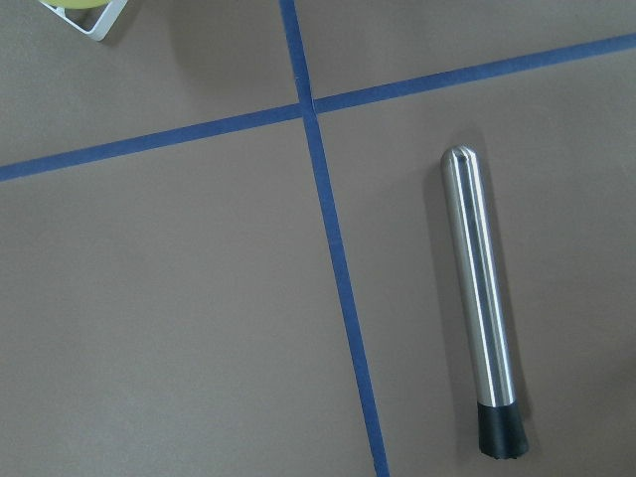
Operator: Is the surface at [503, 327] more distant from the camera than 50 cm?
Robot: no
Operator: At what distance from the camera does the surface at [287, 105] appear?
Robot: Looks like 31.3 cm.
Operator: How far apart are the surface at [287, 105] and the surface at [589, 430] in real space, point to point?
Robot: About 31.4 cm, straight-line.
